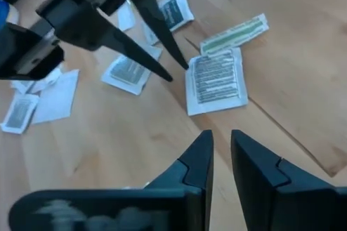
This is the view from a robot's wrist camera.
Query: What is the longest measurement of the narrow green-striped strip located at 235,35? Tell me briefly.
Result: My estimate is 6.2 cm.
